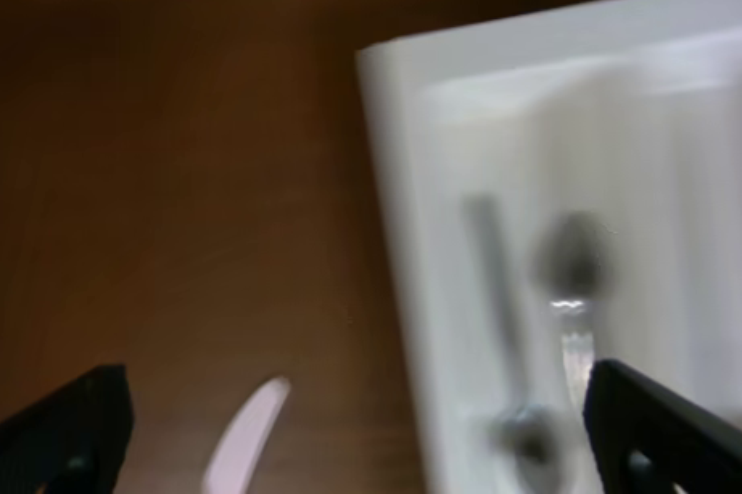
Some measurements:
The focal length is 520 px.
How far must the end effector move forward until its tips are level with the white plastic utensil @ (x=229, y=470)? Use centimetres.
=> Roughly 12.0 centimetres ahead of the tips.
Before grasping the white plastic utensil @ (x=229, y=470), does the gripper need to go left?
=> yes
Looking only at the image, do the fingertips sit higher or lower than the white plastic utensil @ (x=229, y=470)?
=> In the image, the fingertips appear higher than the white plastic utensil @ (x=229, y=470).
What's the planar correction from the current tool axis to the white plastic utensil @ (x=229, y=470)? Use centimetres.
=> It's 7.2 centimetres to the left and 18.2 centimetres down.
